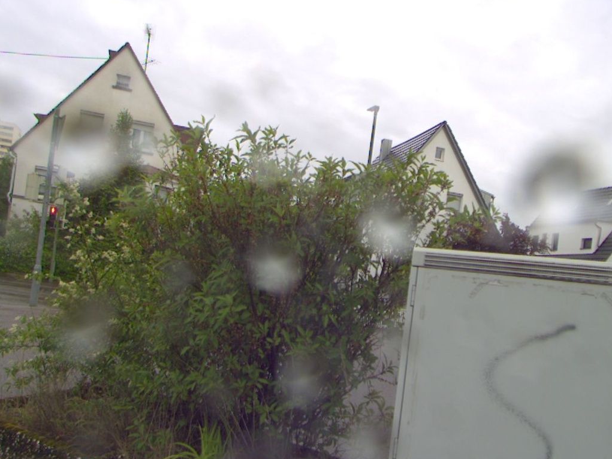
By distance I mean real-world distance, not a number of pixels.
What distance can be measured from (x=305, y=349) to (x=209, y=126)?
3.96 ft

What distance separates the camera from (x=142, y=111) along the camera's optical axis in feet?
9.63

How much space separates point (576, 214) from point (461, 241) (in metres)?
44.1

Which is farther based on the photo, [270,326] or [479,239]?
[270,326]

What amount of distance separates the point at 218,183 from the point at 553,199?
160 feet

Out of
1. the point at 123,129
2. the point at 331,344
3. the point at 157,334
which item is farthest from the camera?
the point at 123,129

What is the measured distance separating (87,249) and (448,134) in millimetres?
24495

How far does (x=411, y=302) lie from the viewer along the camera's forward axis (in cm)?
264

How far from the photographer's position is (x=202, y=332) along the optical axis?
3260mm

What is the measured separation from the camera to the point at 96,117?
93.9 feet

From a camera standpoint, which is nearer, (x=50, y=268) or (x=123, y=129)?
(x=50, y=268)

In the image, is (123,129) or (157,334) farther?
(123,129)

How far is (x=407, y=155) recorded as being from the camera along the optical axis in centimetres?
326

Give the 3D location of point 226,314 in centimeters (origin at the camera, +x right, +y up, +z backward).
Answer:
(-34, -35, -252)

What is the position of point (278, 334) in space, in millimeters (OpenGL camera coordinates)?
(-127, -473, -2748)

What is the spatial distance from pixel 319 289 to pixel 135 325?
102cm

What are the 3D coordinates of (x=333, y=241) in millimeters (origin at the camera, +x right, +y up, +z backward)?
(151, -62, -3207)

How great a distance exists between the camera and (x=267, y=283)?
8.62 feet

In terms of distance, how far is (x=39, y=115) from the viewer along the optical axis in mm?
31479

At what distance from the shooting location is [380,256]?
304 centimetres

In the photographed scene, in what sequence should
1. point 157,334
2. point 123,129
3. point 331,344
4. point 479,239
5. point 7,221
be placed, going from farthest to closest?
point 7,221 → point 123,129 → point 157,334 → point 331,344 → point 479,239

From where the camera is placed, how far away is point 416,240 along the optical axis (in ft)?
9.01

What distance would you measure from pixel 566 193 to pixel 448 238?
4781 centimetres
